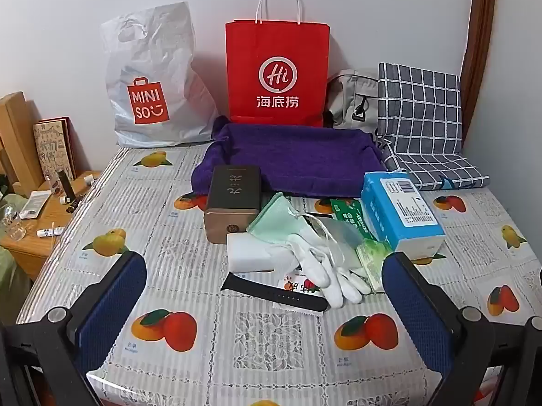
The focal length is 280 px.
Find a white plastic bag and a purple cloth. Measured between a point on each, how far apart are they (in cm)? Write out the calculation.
White plastic bag: pixel (163, 103), depth ≈ 54.9 cm
Purple cloth: pixel (298, 159), depth ≈ 60.3 cm
Gap in the image plane ≈ 30.5 cm
Depth gap = 60.3 - 54.9 = 5.4 cm
Total distance = sqrt(gap in the image plane^2 + depth gap^2) = sqrt(30.5^2 + 5.4^2) = 31.0 cm
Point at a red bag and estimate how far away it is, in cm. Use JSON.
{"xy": [275, 62], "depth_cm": 59.1}
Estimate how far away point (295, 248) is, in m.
0.364
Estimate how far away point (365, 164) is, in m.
0.577
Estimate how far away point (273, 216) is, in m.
0.372
